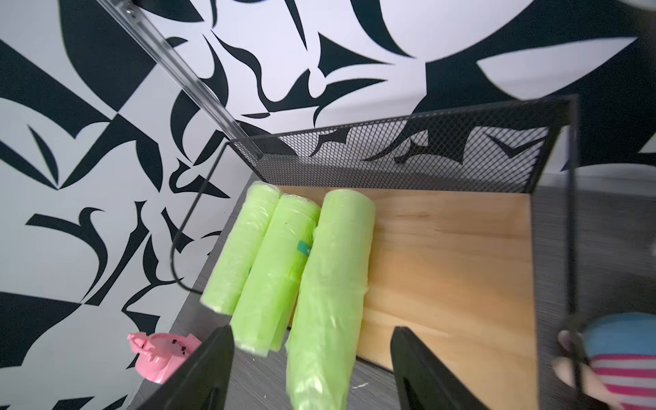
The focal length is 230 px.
To be level with the pink alarm clock near 160,354, the gripper must still advance 16.4 cm.
Relative to where the gripper currently aims, the pink alarm clock near 160,354 lies 24.9 cm left and 27.1 cm down.
